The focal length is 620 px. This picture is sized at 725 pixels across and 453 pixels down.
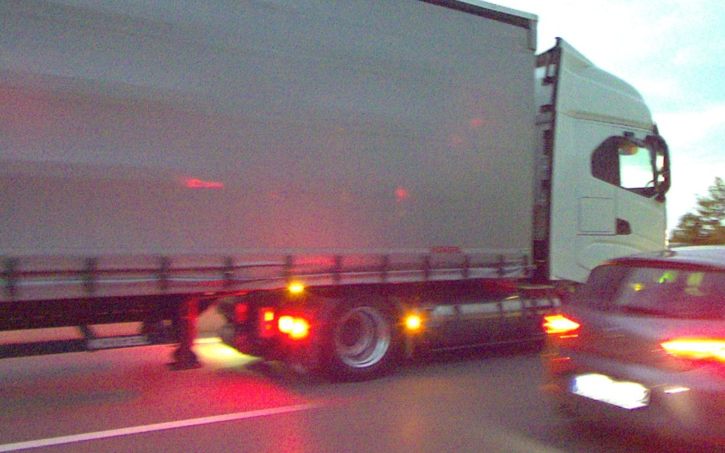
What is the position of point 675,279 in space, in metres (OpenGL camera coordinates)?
(1.72, -0.28, -3.36)

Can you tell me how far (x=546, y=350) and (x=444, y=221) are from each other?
192 inches

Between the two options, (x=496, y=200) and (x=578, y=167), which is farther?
(x=578, y=167)

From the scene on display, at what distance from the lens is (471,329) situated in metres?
3.08

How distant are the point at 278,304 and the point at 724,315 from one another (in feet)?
13.0

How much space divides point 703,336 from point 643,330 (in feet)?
1.22

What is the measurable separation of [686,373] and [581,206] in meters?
5.03

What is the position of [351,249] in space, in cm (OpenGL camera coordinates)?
(-11, -22, -613)

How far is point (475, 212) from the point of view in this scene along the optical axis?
22.9 feet

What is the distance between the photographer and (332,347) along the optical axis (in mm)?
6272

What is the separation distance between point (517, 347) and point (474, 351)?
198mm

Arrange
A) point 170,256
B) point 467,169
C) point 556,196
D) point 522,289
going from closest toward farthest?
point 522,289 → point 170,256 → point 467,169 → point 556,196

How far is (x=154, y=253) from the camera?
523cm

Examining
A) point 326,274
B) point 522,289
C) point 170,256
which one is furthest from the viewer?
point 326,274

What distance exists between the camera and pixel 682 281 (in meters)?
3.39

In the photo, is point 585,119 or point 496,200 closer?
point 496,200

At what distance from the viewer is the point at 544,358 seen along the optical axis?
8.96 ft

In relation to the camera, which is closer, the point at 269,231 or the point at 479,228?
the point at 269,231

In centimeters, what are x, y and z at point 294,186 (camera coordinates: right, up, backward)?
(-63, 36, -583)

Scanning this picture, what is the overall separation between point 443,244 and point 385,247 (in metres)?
1.03

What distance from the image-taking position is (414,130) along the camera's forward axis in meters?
6.52

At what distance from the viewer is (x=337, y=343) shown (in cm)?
599

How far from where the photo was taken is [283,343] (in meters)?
5.74
